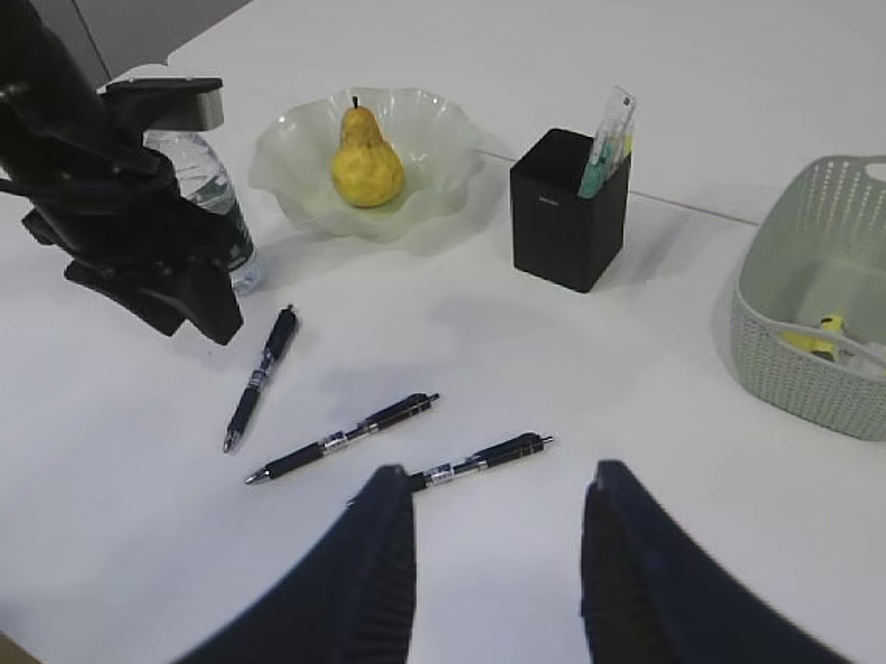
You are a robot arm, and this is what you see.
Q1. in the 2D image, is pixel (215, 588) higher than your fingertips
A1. No.

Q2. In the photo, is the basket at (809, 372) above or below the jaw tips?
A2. Above.

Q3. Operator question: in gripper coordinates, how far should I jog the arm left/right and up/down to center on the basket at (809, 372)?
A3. Right: 21cm and down: 16cm.

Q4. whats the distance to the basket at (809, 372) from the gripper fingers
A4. Roughly 42cm.

